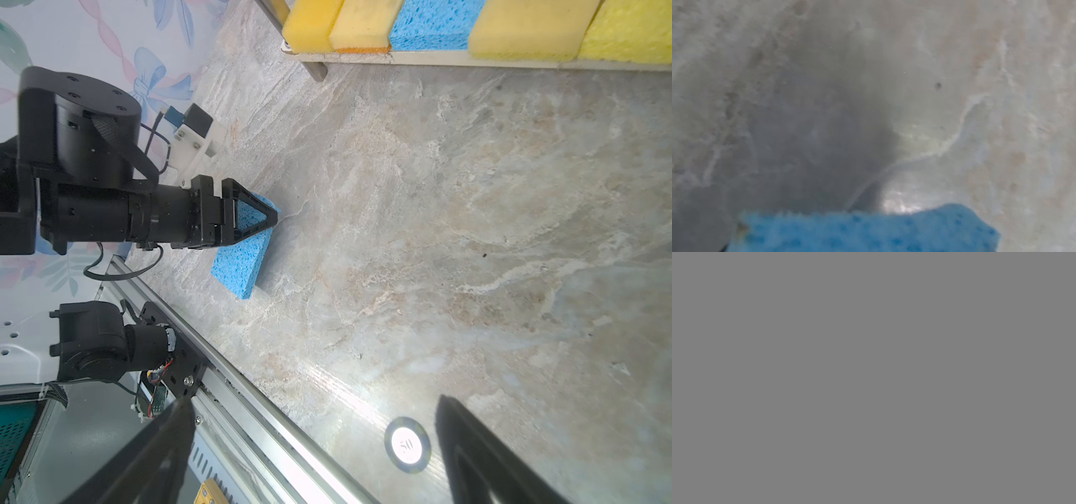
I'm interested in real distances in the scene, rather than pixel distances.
(1) I want to know how far the spot at pixel x=730, y=47 is from the spot at pixel x=986, y=166.
Solution: It comes to 101 millimeters.
(2) Depth of the spot at pixel x=951, y=105 from the viewer?
Solution: Roughly 124 millimeters from the viewpoint.
(3) distance camera the spot at pixel x=1021, y=229
Solution: 153 millimeters.
(4) What's the straight distance from the spot at pixel x=1026, y=251 over to the spot at pixel x=1044, y=143?
Solution: The distance is about 45 millimeters.
